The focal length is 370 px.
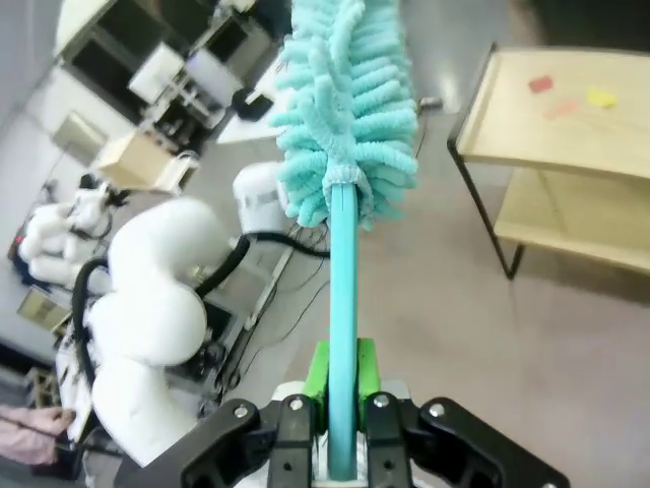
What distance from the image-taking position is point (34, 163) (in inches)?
160.96

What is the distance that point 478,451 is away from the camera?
81mm

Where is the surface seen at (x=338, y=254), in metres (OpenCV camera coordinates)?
(0.006, 0.001, 0.129)

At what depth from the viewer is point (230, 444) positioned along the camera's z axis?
0.092 m

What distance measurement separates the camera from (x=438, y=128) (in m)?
2.100

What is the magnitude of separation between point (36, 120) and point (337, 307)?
6.087 meters

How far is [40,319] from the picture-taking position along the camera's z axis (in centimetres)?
215.5

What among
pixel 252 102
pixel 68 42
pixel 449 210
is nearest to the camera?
pixel 449 210

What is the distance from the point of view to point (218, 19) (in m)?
5.393

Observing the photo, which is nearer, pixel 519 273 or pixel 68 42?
pixel 519 273

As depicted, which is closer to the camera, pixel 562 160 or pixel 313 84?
pixel 313 84

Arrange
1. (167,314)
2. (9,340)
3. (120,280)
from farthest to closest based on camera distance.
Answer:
1. (9,340)
2. (120,280)
3. (167,314)

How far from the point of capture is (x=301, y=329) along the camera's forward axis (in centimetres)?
195.8

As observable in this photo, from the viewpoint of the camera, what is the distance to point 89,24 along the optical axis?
4190 mm

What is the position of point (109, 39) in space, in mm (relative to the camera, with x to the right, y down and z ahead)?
(-3460, -3475, 4512)

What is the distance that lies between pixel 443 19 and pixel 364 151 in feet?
11.159

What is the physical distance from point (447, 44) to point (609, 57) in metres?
2.642

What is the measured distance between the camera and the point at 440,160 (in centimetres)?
196.9

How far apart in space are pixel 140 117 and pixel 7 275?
324.3 cm

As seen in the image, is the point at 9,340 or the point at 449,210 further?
the point at 9,340

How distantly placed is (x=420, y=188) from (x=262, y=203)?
37.7 cm

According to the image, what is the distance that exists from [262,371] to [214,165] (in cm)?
119.6

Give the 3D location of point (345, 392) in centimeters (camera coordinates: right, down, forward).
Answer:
(0.8, 4.6, 11.6)
